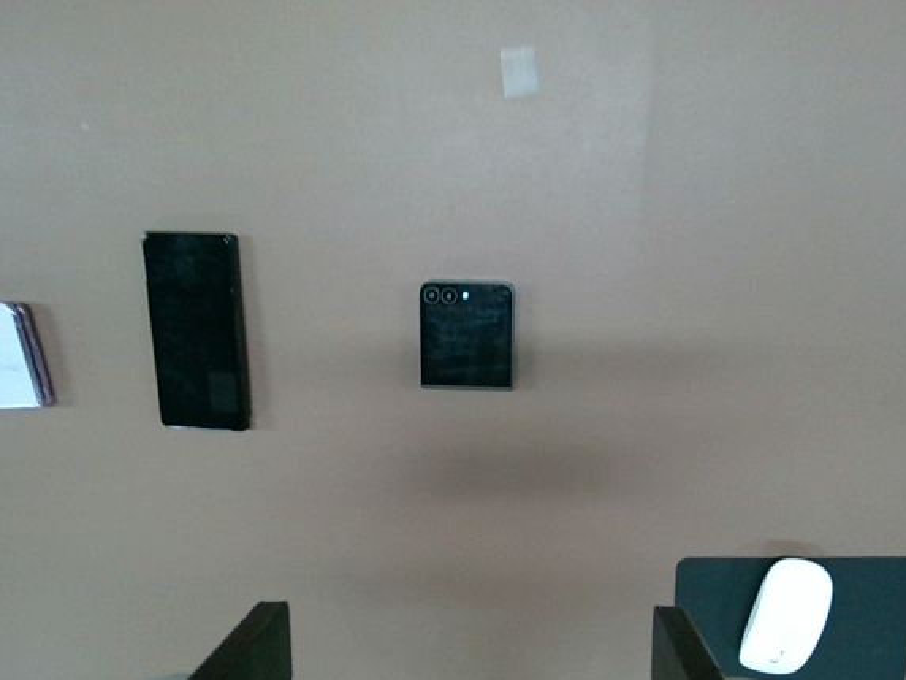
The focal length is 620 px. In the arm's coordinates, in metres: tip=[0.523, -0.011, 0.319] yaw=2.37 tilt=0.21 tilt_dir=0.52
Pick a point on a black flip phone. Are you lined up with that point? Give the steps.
Black flip phone: at (195, 294)
Spot straight below the gripper: (521, 346)
Offset right in the picture ≈ -0.253 m
Offset up in the picture ≈ 0.046 m
Picture right, in the arm's axes = (cos(yaw), sin(yaw)) = (cos(2.37), sin(2.37)) = (-0.717, 0.697)
Picture up, in the arm's axes = (-sin(yaw), cos(yaw)) = (-0.697, -0.717)
Move = offset right × picture right + offset up × picture up = -0.253 × (-0.717, 0.697) + 0.046 × (-0.697, -0.717) = (0.149, -0.209) m
Goal = tip + move = (0.523, -0.011) + (0.149, -0.209) = (0.672, -0.220) m
Length of the move = √(0.149² + (-0.209)²) = 0.257 m
Lined up (within 0.02 m)? 0.257 ≥ 0.02, so no
